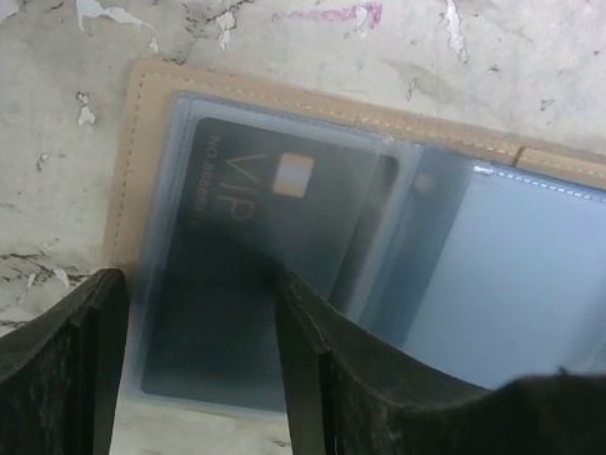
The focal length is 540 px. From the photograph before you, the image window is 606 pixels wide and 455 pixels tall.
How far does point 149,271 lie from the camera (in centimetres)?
15.2

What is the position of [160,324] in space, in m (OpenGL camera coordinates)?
(-0.043, -0.029, -0.159)

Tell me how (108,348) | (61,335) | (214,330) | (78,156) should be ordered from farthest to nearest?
(214,330)
(78,156)
(108,348)
(61,335)

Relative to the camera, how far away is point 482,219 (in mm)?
157

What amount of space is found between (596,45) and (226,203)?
10.0 cm

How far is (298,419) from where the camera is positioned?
0.351 ft

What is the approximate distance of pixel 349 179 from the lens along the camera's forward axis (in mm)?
149

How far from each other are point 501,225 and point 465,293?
22 mm

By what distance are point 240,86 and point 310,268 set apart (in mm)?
55

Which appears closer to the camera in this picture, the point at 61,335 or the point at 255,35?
the point at 61,335

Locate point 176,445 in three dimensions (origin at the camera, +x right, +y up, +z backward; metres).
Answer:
(-0.043, -0.074, -0.179)

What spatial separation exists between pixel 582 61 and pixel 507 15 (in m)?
0.023

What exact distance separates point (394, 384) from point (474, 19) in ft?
0.328

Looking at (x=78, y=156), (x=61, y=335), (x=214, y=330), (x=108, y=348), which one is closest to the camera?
(x=61, y=335)

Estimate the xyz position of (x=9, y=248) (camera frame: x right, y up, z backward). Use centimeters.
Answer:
(-8.6, -0.6, -14.8)

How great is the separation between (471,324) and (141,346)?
98 millimetres

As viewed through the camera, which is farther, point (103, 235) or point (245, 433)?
point (245, 433)

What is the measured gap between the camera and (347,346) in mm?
92

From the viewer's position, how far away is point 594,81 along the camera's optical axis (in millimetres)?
147

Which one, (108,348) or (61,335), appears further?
(108,348)

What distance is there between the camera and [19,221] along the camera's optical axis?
14.5 cm

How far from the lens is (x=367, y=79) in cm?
14.1

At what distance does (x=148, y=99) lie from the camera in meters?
0.136
